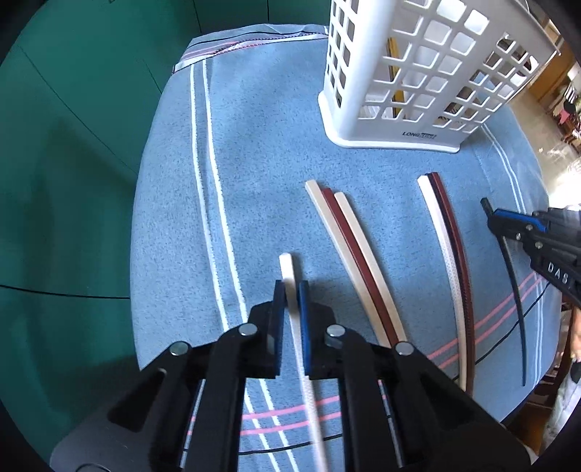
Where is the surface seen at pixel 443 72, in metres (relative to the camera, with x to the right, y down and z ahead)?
(0.086, -0.089, 0.078)

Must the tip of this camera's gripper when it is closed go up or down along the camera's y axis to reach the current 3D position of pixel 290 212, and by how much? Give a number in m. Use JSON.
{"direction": "up", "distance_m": 0.046}

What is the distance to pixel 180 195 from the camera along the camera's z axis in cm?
14.5

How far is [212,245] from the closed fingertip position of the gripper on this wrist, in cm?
5.6

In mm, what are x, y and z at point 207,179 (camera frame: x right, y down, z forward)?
(-59, -36, 148)

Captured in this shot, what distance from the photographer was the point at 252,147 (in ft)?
0.509

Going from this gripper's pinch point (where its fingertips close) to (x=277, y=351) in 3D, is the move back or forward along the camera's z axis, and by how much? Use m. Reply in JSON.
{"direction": "back", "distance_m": 0.058}

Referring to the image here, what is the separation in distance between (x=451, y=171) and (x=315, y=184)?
132mm

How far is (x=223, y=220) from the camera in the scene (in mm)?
141

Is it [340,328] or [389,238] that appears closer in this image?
[340,328]

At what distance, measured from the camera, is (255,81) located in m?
0.170

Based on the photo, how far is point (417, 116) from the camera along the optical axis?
4.88 inches

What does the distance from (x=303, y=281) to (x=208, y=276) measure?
6.0 centimetres

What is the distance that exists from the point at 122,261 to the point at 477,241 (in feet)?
2.333

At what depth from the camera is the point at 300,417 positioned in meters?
0.109

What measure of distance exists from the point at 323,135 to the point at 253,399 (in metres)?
0.195

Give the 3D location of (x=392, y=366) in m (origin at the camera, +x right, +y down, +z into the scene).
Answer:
(0.035, 0.047, 0.061)

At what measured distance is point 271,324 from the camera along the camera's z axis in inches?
3.38

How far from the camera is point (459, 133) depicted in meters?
0.135

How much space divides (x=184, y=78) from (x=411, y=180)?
239 mm

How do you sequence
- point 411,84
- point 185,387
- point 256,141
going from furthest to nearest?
point 256,141, point 411,84, point 185,387

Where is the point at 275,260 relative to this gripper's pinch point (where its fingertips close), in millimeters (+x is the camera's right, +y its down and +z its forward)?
(-9, -17, 5)

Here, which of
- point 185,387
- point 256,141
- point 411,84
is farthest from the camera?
point 256,141

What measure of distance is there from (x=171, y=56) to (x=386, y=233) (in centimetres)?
107.8

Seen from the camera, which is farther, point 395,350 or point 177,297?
point 177,297

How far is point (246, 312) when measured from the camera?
0.417 feet

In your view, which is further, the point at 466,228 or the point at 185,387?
the point at 466,228
